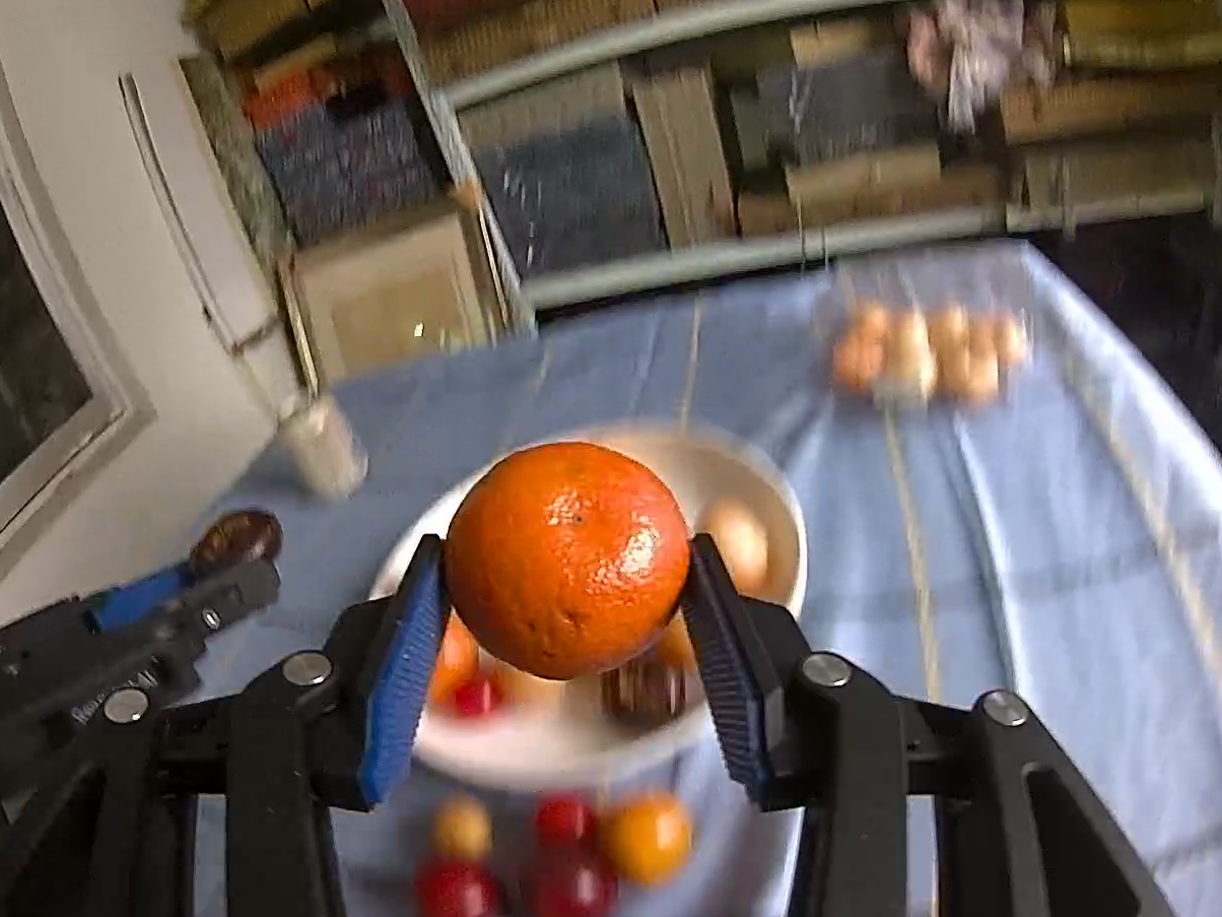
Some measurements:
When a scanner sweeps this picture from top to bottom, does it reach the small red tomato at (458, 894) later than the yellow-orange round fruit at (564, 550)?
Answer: Yes.
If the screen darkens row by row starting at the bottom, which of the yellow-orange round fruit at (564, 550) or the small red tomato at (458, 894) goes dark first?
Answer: The small red tomato.
